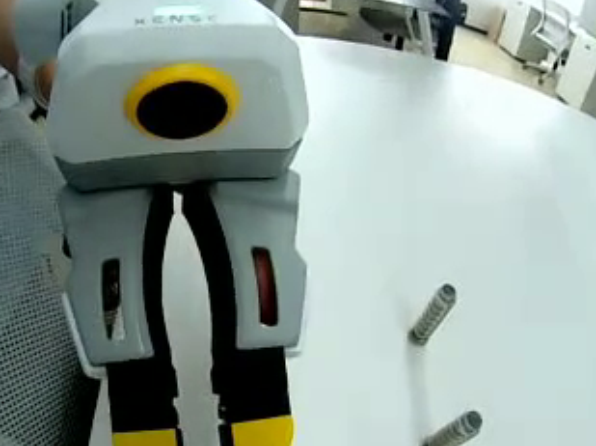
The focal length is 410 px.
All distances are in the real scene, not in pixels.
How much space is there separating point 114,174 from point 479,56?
4.16 metres

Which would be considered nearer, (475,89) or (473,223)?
(473,223)

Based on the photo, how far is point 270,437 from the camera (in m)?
0.12

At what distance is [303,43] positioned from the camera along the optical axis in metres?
0.72

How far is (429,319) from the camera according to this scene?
0.28m

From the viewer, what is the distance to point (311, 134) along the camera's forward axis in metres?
0.48

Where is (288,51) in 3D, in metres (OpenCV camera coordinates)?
(0.000, -0.043, 0.096)

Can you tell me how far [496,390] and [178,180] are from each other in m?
0.28

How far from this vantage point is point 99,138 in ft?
0.33

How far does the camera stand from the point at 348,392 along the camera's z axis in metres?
0.26

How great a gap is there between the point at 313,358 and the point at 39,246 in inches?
8.32

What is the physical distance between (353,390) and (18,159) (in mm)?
285

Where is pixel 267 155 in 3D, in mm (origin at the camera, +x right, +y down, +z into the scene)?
(-9, -21, 125)

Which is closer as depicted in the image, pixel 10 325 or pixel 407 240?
pixel 10 325

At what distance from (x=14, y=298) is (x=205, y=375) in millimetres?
142

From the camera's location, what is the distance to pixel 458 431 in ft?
0.67

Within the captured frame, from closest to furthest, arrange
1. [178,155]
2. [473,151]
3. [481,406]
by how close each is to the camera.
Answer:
[178,155], [481,406], [473,151]

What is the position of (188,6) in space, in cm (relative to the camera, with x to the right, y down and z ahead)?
(-2.3, -5.4, 8.8)

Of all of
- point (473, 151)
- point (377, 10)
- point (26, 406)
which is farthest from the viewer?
point (377, 10)

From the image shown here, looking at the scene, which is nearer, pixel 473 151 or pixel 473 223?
pixel 473 223

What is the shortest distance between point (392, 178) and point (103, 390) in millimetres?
346

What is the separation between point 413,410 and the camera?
10.01 inches

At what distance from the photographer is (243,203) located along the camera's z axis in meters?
0.14
